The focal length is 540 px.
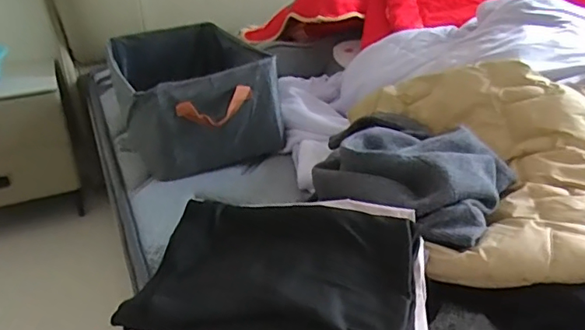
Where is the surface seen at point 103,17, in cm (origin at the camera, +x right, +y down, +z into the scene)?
(-61.3, -47.9, 175.5)

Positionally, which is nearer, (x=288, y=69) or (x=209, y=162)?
(x=209, y=162)

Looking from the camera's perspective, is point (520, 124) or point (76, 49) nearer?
point (520, 124)

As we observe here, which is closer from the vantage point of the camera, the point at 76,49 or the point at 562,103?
the point at 562,103

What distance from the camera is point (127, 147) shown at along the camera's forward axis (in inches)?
46.76

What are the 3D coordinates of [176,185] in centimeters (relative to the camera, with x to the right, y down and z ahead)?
(-22.0, 3.9, 103.0)

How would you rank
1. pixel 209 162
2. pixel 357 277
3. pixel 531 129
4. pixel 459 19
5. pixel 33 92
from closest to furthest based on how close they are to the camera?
pixel 357 277 < pixel 531 129 < pixel 209 162 < pixel 459 19 < pixel 33 92

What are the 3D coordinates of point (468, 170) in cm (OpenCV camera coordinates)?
(22.1, 0.6, 67.8)

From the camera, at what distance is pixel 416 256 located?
58.7 centimetres

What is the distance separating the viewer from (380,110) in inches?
37.57

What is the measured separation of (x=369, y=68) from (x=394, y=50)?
0.211 feet

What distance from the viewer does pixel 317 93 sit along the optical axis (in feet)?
4.193

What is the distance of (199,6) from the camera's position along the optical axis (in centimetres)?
194.6

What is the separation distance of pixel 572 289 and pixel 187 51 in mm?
1090

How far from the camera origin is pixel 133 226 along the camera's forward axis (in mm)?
918

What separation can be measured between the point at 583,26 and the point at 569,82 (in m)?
0.183

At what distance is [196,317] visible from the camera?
1.686 feet

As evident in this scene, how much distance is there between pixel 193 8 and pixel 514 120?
54.33 inches

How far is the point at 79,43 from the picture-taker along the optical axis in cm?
176.1

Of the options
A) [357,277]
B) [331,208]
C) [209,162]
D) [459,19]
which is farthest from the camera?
[459,19]

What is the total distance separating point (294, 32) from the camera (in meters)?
1.497

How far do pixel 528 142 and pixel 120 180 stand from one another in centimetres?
76.3

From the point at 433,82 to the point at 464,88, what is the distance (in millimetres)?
65
